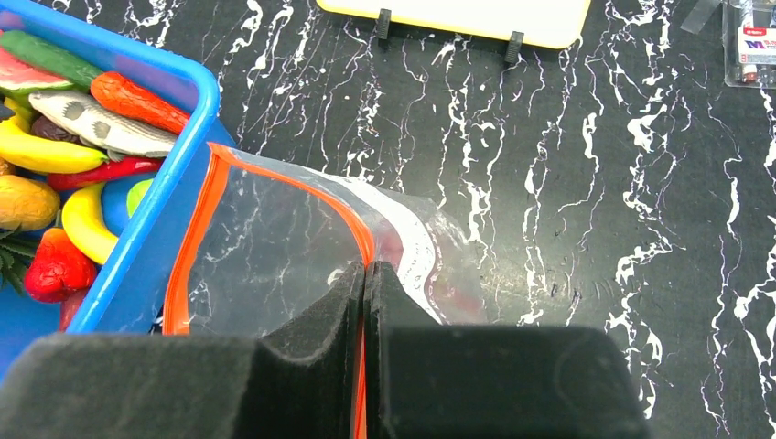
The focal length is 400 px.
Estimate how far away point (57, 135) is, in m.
0.423
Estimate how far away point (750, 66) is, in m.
0.410
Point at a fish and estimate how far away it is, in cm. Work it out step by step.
Pixel: (106, 130)
Edge pixels: (90, 145), (106, 110)
Size in the image = sqrt((106 - 90)^2 + (145 - 110)^2) = 38 px
True size: about 3.9 cm
Depth = focal length * true size / size in the image = 400 * 3.9 / 38 = 41.1 cm
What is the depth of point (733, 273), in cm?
37.6
